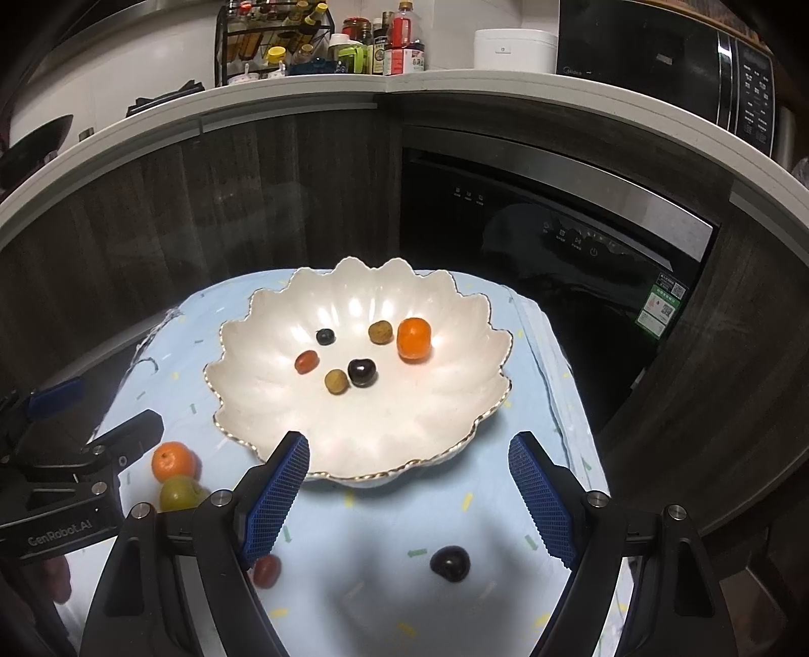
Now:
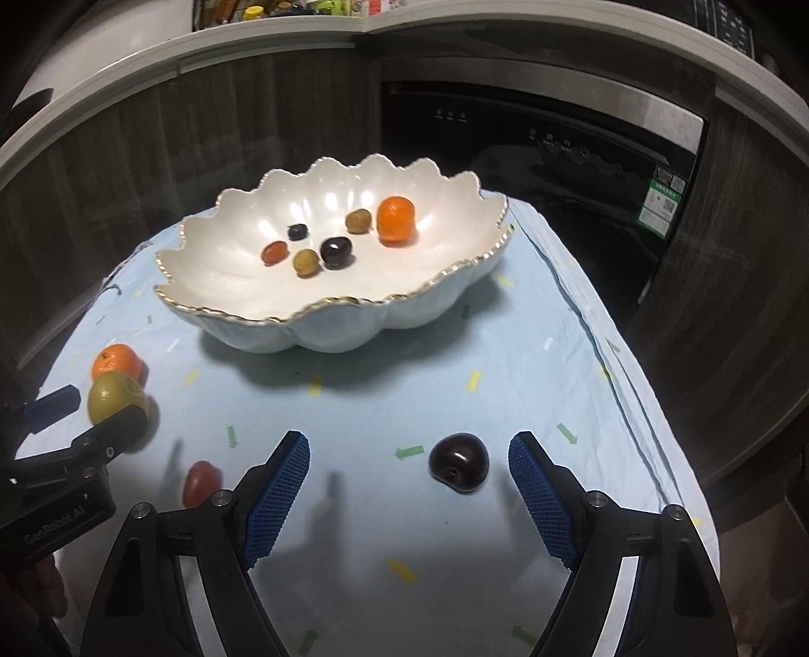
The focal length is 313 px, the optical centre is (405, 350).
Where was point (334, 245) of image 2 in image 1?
[360, 367]
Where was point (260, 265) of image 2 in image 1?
[294, 372]
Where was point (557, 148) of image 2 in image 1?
[568, 243]
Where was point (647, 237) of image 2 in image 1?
[643, 336]
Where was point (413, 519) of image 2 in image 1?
[417, 597]
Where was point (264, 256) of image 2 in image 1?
[297, 365]
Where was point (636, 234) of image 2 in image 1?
[633, 332]
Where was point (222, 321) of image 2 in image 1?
hidden
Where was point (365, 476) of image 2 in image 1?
[386, 568]
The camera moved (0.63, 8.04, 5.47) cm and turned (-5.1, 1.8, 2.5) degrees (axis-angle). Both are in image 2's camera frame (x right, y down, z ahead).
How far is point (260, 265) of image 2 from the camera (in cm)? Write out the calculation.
Match in image 1: (294, 372)
Lens distortion: too large to triangulate
Depth by eye ≈ 26.6 cm
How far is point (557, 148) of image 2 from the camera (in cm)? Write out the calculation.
Match in image 1: (568, 243)
Lens distortion: too large to triangulate
Depth by eye ≈ 32.5 cm
